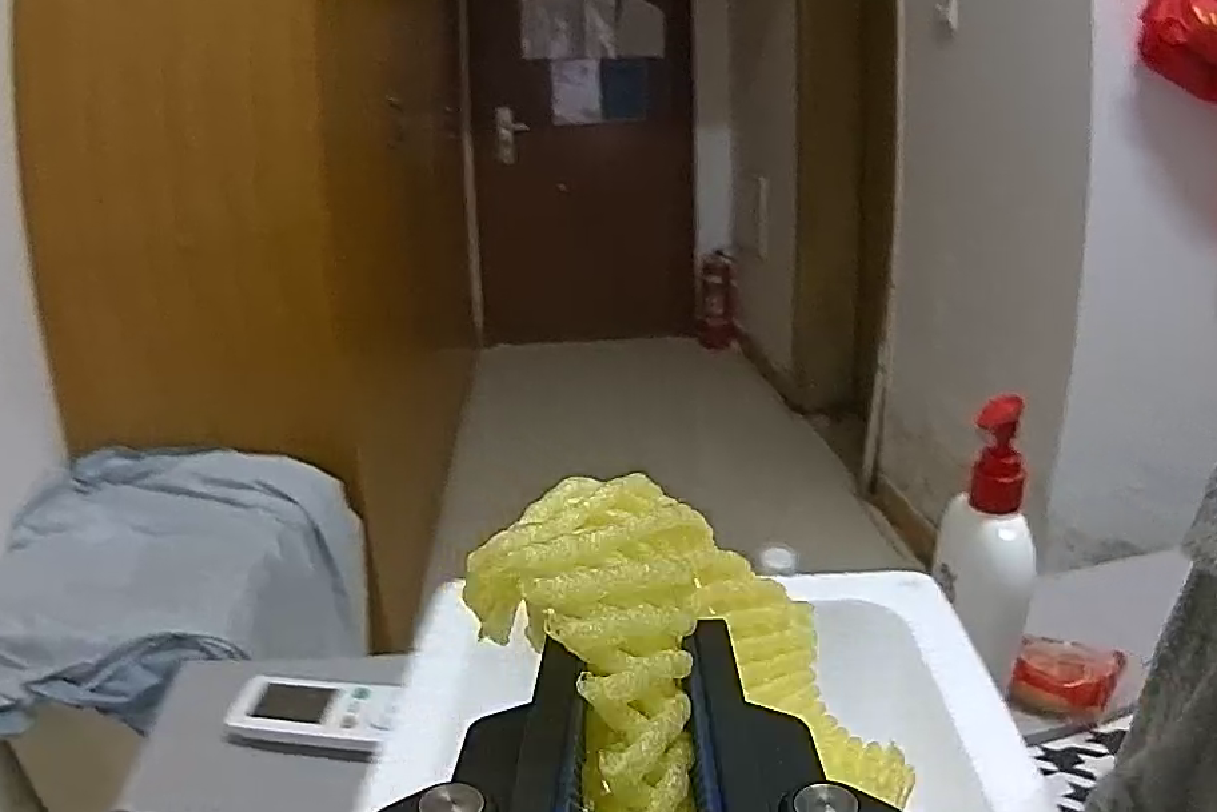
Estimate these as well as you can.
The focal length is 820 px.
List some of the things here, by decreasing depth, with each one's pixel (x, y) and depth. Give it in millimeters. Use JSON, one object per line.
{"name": "red fire extinguisher", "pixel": [717, 285], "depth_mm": 3759}
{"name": "white remote control", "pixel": [270, 709], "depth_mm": 429}
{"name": "red plastic packet", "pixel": [1049, 676], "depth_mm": 428}
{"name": "white pump bottle", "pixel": [985, 564], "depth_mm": 356}

